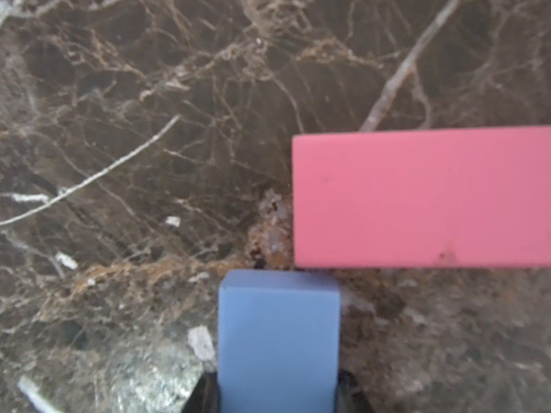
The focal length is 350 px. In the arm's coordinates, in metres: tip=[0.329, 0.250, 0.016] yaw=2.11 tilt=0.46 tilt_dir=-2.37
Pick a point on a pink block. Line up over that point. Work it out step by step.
Pink block: at (434, 197)
Where the gripper would land: (276, 393)
Offset right in the picture ~ 0.036 m
Offset up in the picture ~ 0.051 m
Picture right, in the arm's axes = (cos(yaw), sin(yaw)) = (cos(2.11), sin(2.11)) = (-0.513, 0.858)
Picture up, in the arm's axes = (-sin(yaw), cos(yaw)) = (-0.858, -0.513)
Move = offset right * picture right + offset up * picture up = 0.036 * (-0.513, 0.858) + 0.051 * (-0.858, -0.513) = (-0.062, 0.005) m
Goal = tip + move = (0.329, 0.250) + (-0.062, 0.005) = (0.267, 0.255) m
Distance to move = sqrt((-0.062)**2 + 0.005**2) = 0.062 m
Lined up before moving (within 0.02 m)? 0.062 >= 0.02, so no
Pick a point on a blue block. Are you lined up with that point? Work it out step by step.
Blue block: at (278, 328)
Where the gripper would land: (276, 393)
Offset right in the picture ~ 0.002 m
Offset up in the picture ~ 0.021 m
Picture right, in the arm's axes = (cos(yaw), sin(yaw)) = (cos(2.11), sin(2.11)) = (-0.513, 0.858)
Picture up, in the arm's axes = (-sin(yaw), cos(yaw)) = (-0.858, -0.513)
Move = offset right * picture right + offset up * picture up = 0.002 * (-0.513, 0.858) + 0.021 * (-0.858, -0.513) = (-0.019, -0.009) m
Goal = tip + move = (0.329, 0.250) + (-0.019, -0.009) = (0.310, 0.241) m
Distance to move = sqrt((-0.019)**2 + (-0.009)**2) = 0.021 m
Lined up (within 0.02 m)? 0.021 >= 0.02, so no
